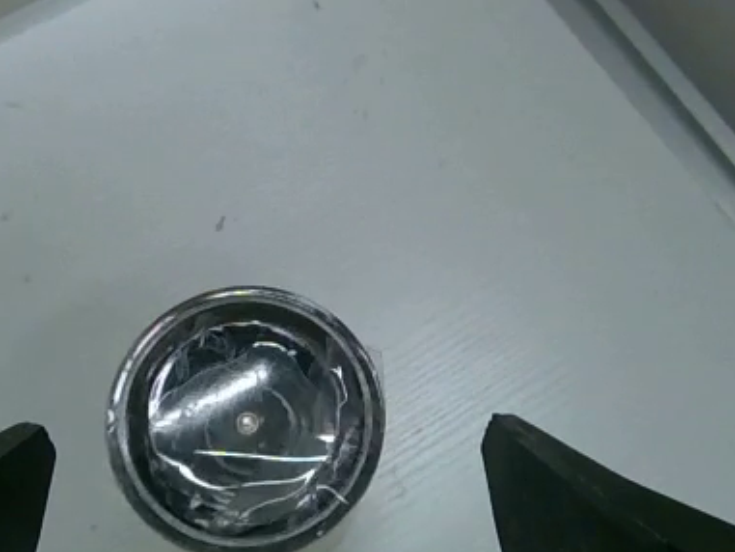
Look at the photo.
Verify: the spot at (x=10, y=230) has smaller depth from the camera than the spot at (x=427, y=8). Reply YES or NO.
YES
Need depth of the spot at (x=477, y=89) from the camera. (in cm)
35.9
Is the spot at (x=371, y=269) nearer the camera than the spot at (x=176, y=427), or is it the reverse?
spot at (x=176, y=427)
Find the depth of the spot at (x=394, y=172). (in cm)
34.1
